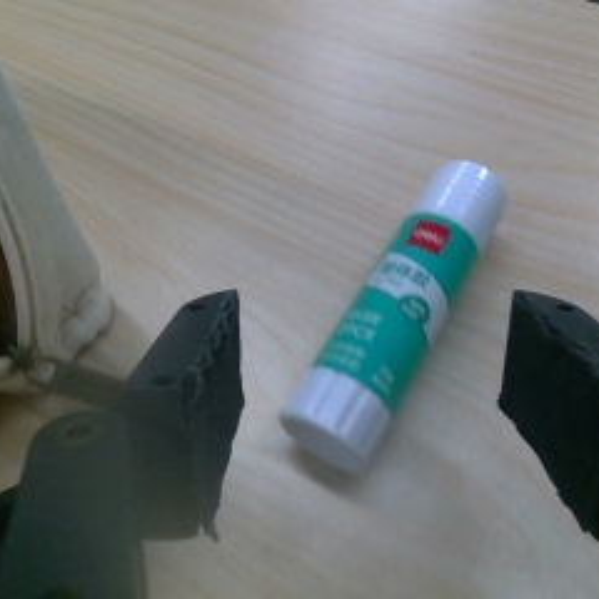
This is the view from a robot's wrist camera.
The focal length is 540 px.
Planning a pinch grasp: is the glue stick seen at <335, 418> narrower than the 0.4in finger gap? no
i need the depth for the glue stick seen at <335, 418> ~12.6cm
